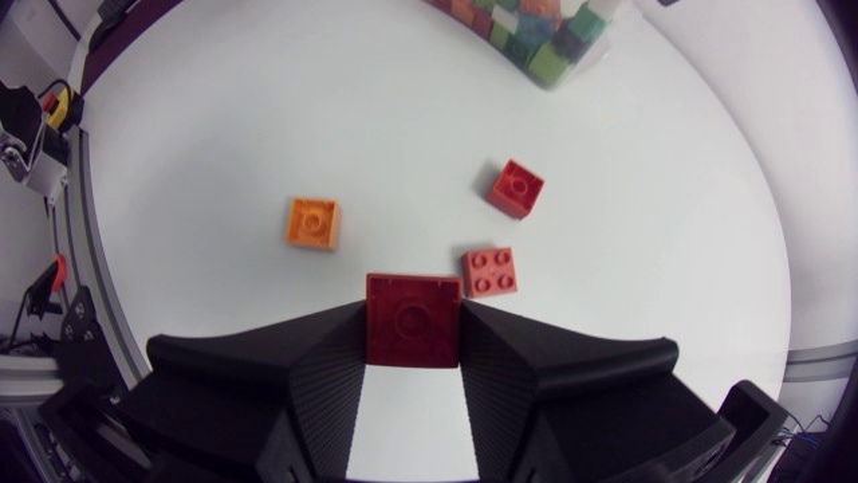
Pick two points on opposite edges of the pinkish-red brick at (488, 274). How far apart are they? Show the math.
Physical span ~ 3.1 cm
Edge pixels: (486, 248), (490, 295)
Span in the image = sqrt((490 - 486)**2 + (295 - 248)**2) = 47 px
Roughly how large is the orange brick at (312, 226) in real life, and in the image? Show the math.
Physical span ~ 3.3 cm
Edge pixels: (310, 247), (315, 199)
Span in the image = sqrt((315 - 310)**2 + (247 - 199)**2) = 48 px
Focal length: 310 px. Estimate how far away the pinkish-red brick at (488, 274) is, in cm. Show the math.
Distance from the camera = focal length * physical span / span in the image = 310 * 3.1 / 47 = 20.4 cm
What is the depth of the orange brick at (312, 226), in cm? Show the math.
Distance from the camera = focal length * physical span / span in the image = 310 * 3.3 / 48 = 21.3 cm
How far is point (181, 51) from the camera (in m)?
0.27
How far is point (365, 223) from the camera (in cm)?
21.8
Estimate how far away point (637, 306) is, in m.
0.21
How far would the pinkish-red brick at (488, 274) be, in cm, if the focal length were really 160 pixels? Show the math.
Distance from the camera = focal length * physical span / span in the image = 160 * 3.1 / 47 = 10.6 cm
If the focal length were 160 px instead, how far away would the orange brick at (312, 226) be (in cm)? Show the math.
Distance from the camera = focal length * physical span / span in the image = 160 * 3.3 / 48 = 11.0 cm
